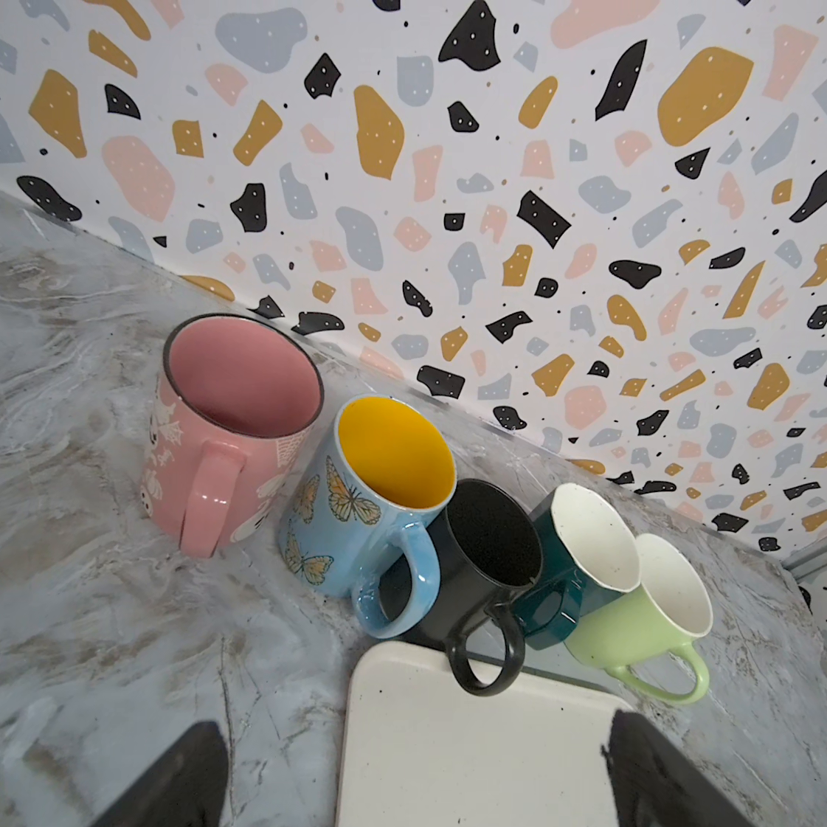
Q1. The pink mug at (x=239, y=403) is the target. Which way does the black mug at (x=480, y=533) have to move in the image to reach it, right or left?
A1. Left.

Q2. Regarding the picture, is the black mug at (x=480, y=533) down or up from the pink mug at (x=239, y=403)?
A2. Down.

